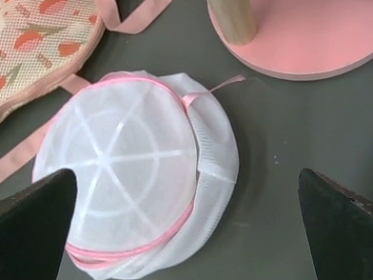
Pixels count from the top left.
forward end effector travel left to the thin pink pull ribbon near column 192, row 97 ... 0.144m
